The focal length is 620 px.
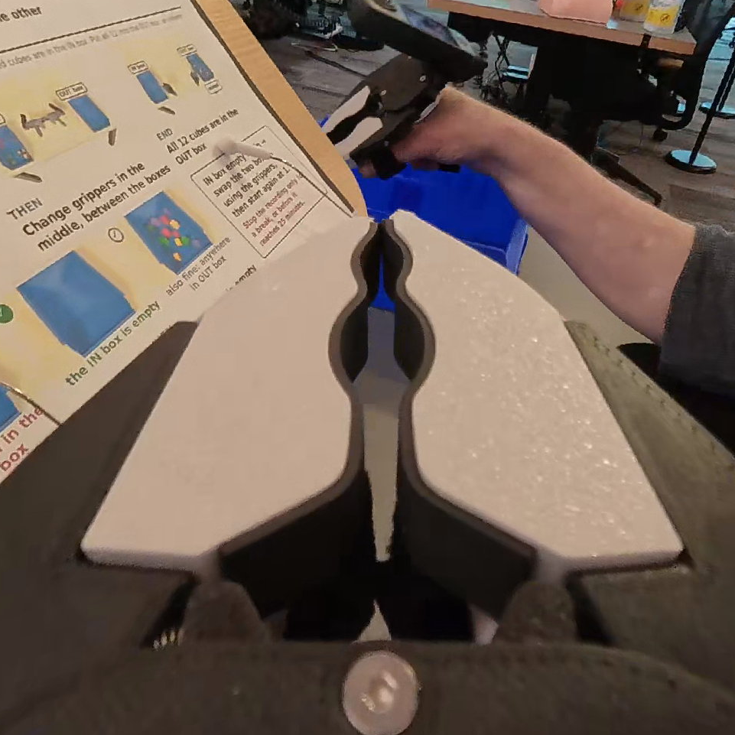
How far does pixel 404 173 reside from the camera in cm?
68.8

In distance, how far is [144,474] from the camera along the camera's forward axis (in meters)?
0.074

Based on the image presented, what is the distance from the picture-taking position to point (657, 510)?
0.070 m

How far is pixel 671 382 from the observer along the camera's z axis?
52.4 cm

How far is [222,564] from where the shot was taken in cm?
6.7

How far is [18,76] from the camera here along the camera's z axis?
227 millimetres

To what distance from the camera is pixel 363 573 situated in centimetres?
38.4

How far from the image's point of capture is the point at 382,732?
5.5 cm
